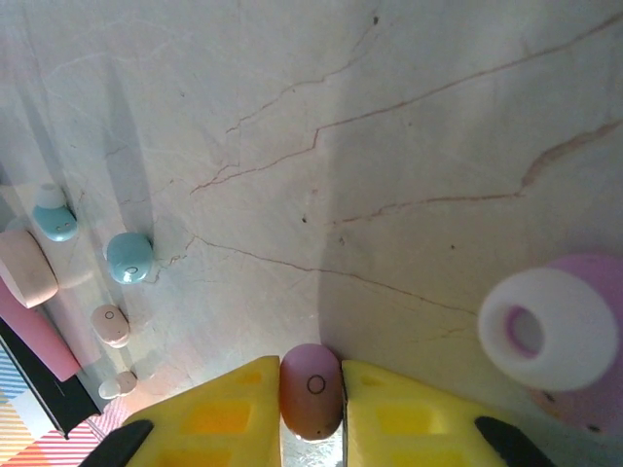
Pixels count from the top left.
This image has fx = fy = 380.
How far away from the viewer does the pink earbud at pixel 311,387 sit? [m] ~0.083 m
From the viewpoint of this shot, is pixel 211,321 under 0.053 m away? no
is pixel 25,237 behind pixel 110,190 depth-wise yes
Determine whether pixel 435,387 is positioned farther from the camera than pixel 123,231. no
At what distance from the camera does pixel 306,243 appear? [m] ~0.083 m
